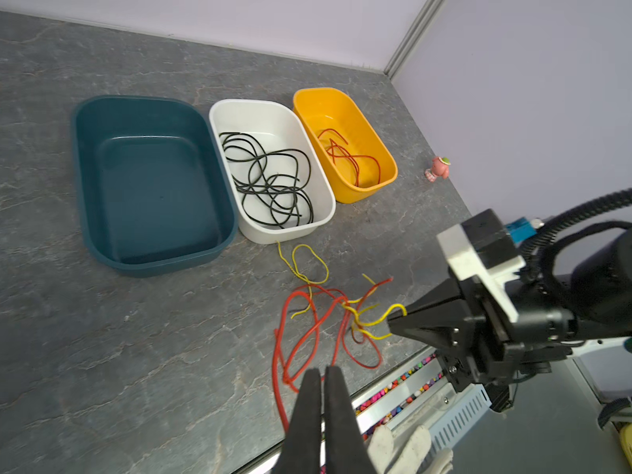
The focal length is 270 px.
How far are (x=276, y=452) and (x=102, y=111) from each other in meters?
0.48

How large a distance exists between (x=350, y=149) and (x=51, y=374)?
0.59 meters

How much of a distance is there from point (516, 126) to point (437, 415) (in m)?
0.65

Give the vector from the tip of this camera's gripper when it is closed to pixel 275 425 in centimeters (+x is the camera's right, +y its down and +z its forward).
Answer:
(-5.0, 17.2, 24.3)

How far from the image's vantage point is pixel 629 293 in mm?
174

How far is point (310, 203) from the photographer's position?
48.3 cm

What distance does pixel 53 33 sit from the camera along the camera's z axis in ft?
1.45

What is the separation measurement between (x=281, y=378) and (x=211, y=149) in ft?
1.07

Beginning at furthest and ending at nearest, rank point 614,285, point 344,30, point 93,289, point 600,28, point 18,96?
point 344,30 → point 600,28 → point 18,96 → point 93,289 → point 614,285

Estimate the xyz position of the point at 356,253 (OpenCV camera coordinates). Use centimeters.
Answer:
(7.8, 2.9, 50.5)

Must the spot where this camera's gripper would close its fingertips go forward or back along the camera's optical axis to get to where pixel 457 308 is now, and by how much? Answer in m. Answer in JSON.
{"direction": "forward", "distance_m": 0.155}

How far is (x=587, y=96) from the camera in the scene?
21.72 inches

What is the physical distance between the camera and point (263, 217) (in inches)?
17.80

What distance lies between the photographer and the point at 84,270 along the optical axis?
325mm

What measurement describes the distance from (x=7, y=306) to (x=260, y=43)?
66.8 cm

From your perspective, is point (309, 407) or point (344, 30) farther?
point (344, 30)

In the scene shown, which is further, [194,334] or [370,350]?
[370,350]

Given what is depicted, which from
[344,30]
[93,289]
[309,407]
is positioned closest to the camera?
[309,407]

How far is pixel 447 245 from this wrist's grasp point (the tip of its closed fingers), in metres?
0.17

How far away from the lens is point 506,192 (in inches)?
27.65

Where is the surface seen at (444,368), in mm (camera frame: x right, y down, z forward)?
(227, 216, 472)

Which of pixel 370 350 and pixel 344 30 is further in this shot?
pixel 344 30

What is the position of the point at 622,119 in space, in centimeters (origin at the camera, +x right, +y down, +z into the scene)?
(60.4, -21.7, 51.9)

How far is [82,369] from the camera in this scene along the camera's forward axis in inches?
11.38

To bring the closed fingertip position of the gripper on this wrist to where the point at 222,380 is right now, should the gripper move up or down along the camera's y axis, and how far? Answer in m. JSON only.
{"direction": "down", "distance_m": 0.117}

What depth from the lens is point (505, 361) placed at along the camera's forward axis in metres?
0.22

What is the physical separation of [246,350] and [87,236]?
8.71 inches
